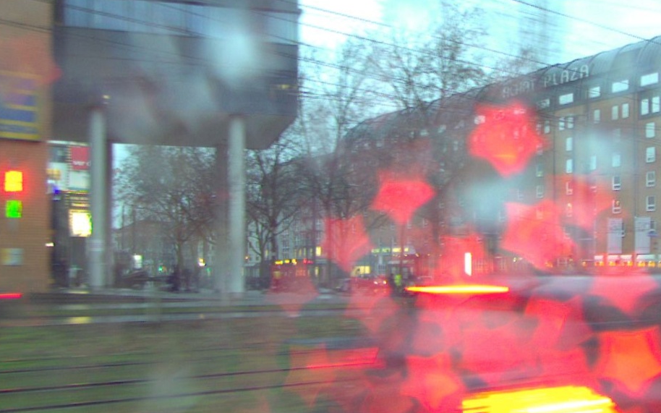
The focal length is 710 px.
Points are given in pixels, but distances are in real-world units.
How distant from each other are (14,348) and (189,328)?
14.6 ft

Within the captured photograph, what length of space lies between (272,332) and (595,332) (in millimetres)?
14070

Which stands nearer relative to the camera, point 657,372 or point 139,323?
point 657,372

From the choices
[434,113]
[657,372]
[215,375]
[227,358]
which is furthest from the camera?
[434,113]

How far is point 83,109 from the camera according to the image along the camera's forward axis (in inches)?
1599

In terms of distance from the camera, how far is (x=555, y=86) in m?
7.68

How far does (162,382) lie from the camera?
32.0 ft

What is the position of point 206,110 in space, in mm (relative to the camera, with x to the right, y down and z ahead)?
(-6972, -5170, 40699)

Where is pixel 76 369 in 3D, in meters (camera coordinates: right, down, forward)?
(-3.98, 2.45, 11.03)

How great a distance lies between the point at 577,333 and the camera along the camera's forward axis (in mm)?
2609

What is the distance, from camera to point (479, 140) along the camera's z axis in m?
44.7

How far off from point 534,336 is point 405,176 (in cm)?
3967

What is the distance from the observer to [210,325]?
17829 mm

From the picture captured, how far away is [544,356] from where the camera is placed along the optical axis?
8.62ft

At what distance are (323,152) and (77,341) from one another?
1407 inches

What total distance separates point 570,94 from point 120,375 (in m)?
7.10

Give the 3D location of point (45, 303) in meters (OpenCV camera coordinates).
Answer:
(-11.65, 3.81, 29.03)

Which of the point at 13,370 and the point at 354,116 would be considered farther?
the point at 354,116

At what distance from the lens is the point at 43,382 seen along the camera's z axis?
964 centimetres

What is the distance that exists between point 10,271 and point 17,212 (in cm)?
267

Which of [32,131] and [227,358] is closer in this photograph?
[227,358]

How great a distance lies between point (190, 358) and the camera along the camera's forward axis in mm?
12247

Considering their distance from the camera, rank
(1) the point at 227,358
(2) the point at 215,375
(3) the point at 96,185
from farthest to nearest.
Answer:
(3) the point at 96,185
(1) the point at 227,358
(2) the point at 215,375
